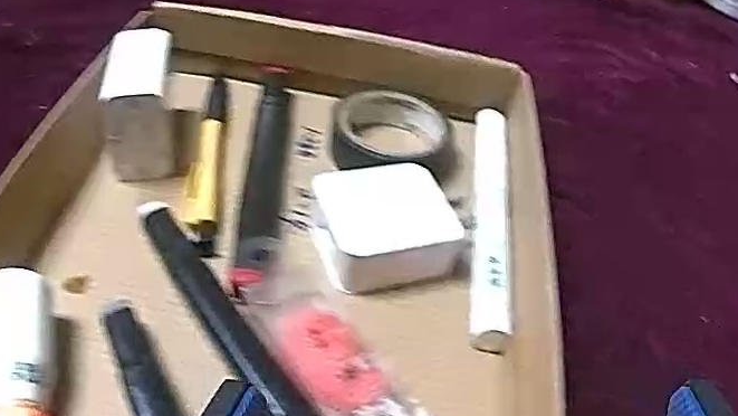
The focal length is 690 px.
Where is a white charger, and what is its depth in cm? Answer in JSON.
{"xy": [389, 227], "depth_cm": 25.5}
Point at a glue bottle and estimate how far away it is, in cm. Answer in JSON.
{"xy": [15, 372], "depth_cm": 17.6}
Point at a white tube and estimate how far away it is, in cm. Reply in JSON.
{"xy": [489, 233], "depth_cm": 28.1}
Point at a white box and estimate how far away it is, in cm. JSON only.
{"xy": [141, 117], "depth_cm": 25.6}
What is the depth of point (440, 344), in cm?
25.0
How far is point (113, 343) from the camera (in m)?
0.203
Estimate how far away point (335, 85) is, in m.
0.340
